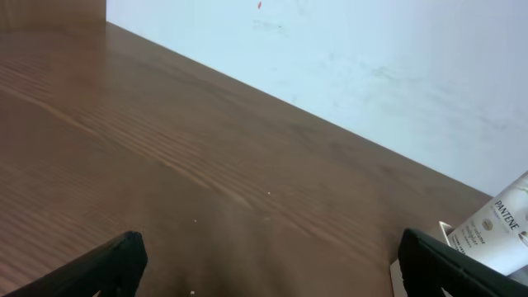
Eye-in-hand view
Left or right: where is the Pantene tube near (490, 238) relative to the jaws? right
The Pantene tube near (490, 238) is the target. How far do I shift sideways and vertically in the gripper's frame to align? right: 19.1 cm; down: 9.4 cm
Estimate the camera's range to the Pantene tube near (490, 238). approximately 22.5 cm
